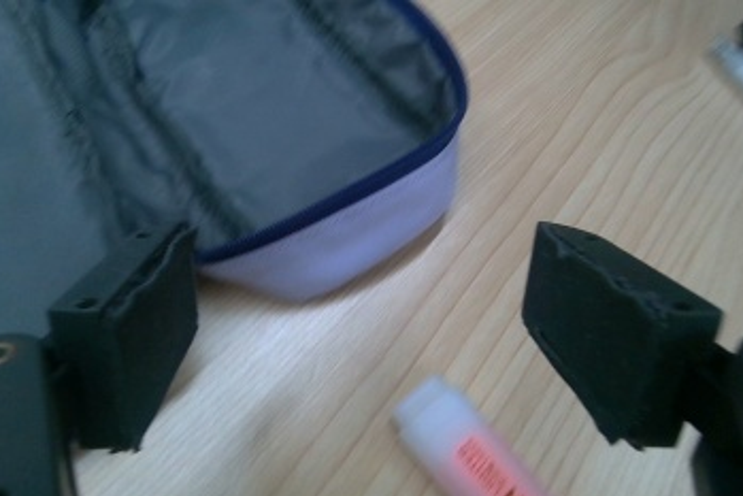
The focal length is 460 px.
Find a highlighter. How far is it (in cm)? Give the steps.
Pixel: (486, 484)
Edge pixels: (439, 486), (497, 439)
Size in pixels = sqrt((497 - 439)^2 + (486 - 439)^2) = 75 px
Physical size: about 2.3 cm
Distance = focal length * physical size / size in pixels = 460 * 2.3 / 75 = 14.1 cm
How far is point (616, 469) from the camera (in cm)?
15.4
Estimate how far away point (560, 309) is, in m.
0.092
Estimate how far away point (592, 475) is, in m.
0.153
